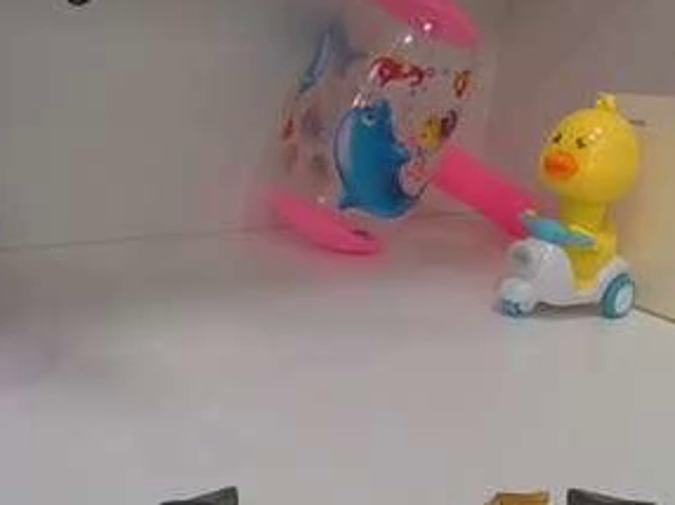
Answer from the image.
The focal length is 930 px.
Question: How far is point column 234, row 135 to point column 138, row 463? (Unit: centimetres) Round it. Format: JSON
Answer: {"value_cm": 34}

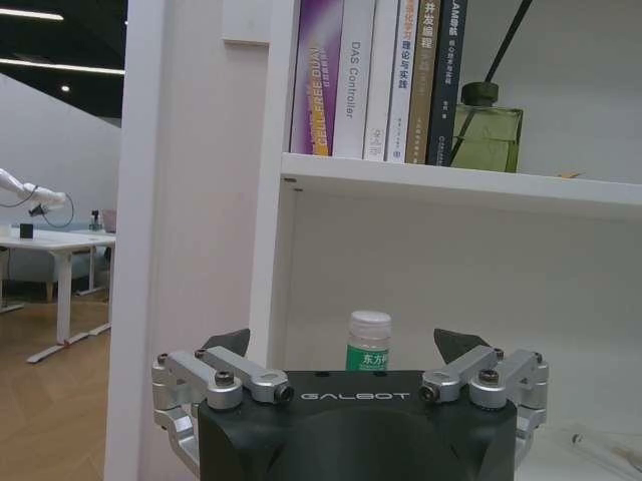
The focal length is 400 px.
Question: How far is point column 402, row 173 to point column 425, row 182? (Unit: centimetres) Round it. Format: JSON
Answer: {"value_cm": 2}

